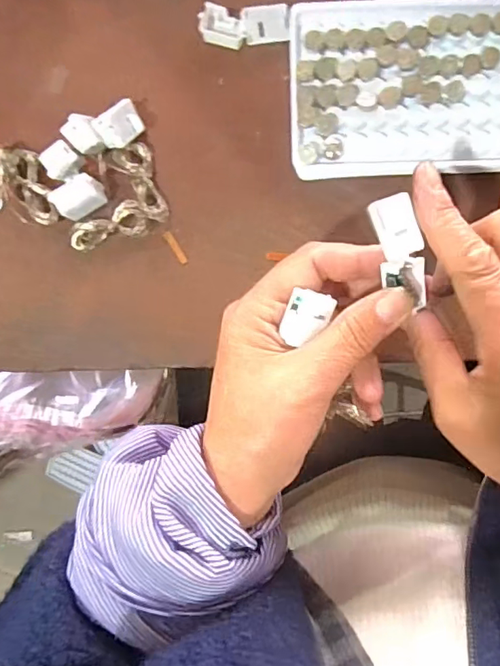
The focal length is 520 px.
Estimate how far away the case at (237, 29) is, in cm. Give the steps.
Edges: (197, 26), (290, 27)
Actual size ≈ 5.7 cm
Size in pixels = √((290 − 197)² + (27 − 26)²) = 93 px
Distance = focal length × actual size / size in pixels = 520 × 5.7 / 93 = 31.9 cm
